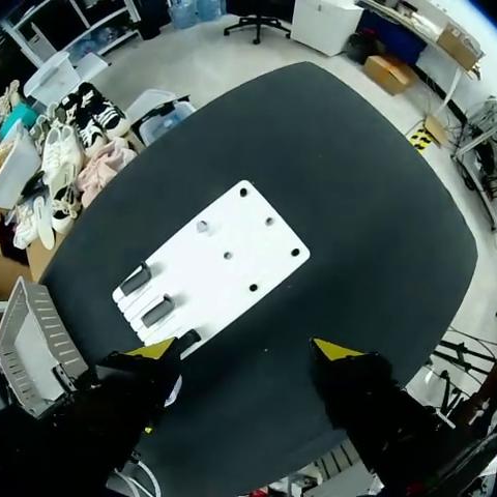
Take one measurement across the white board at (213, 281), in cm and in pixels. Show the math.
Actual size ≈ 15.9 cm
Endpoints: (175, 234), (240, 314)
Size in pixels = √((240 - 175)² + (314 - 234)²) = 103 px
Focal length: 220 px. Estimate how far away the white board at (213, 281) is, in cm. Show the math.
Depth = focal length × actual size / size in pixels = 220 × 15.9 / 103 = 34.0 cm
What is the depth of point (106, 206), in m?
0.35
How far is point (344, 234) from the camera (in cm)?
32.9
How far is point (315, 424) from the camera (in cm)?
30.4
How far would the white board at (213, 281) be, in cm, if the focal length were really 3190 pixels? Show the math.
Depth = focal length × actual size / size in pixels = 3190 × 15.9 / 103 = 492.4 cm
